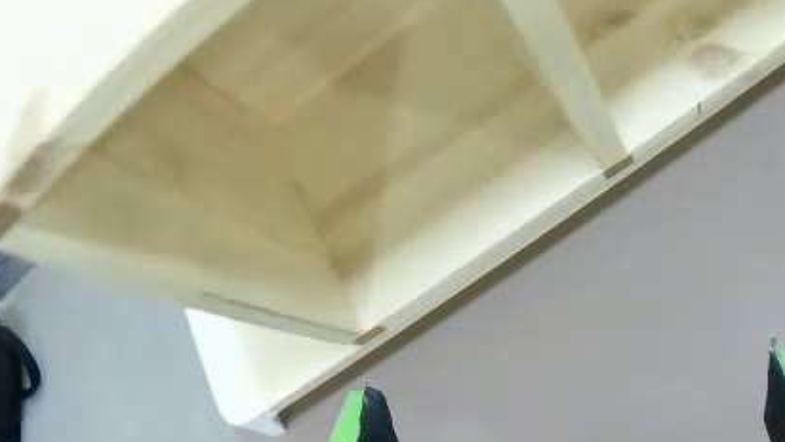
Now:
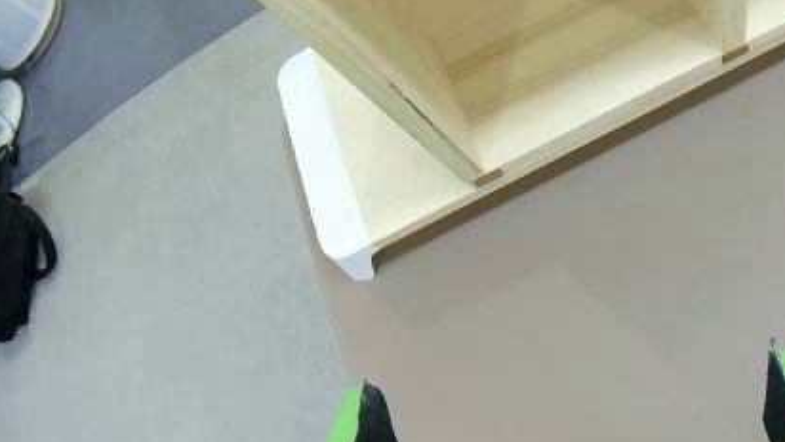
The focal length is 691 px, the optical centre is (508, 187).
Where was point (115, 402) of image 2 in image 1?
out of view
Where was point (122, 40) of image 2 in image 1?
hidden
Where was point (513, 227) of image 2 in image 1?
[413, 373]
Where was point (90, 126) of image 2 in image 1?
hidden
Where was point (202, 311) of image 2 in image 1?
[184, 420]
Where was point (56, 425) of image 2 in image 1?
out of view
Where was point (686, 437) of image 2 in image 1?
out of view
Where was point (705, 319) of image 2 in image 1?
out of view
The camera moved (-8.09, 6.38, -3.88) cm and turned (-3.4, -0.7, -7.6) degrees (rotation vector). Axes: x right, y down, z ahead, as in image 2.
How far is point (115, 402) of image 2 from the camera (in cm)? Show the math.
Match in image 1: out of view, so can't triangulate
Depth by eye ≈ 154.6 cm
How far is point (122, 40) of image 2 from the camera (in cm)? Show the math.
Match in image 1: hidden, so can't triangulate
Depth by eye ≈ 193.4 cm
